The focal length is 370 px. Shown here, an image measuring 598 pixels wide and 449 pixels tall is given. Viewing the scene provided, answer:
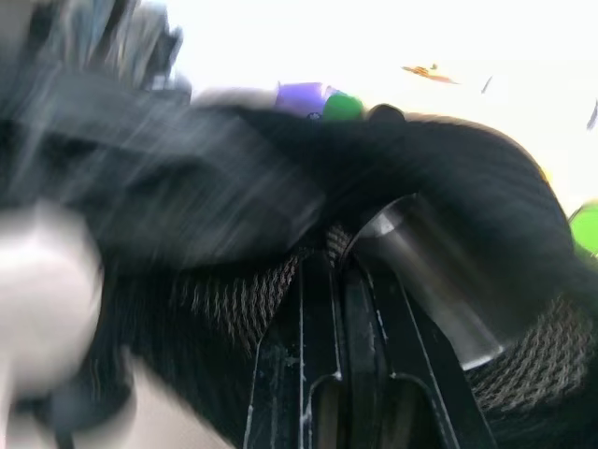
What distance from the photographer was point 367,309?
0.069 meters

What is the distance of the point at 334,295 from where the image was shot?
7.1 centimetres

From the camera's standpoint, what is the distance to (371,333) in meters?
0.065

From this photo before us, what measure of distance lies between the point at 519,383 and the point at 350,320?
2.24 inches

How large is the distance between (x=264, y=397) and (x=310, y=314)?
1.7cm

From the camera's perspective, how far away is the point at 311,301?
70mm

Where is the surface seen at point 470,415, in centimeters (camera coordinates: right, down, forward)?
(2.6, 2.8, 5.4)

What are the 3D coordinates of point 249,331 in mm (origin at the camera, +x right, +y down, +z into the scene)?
(-13, 31, 107)

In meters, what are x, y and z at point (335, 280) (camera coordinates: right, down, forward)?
(0.008, 0.011, 0.076)

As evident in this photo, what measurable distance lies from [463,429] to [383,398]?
0.040 feet

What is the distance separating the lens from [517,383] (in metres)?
0.092

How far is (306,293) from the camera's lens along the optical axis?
0.073 m

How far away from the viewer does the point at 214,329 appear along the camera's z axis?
107mm

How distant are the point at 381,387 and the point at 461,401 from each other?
0.039 ft

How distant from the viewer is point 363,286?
7.3cm

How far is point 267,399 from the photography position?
0.056 meters
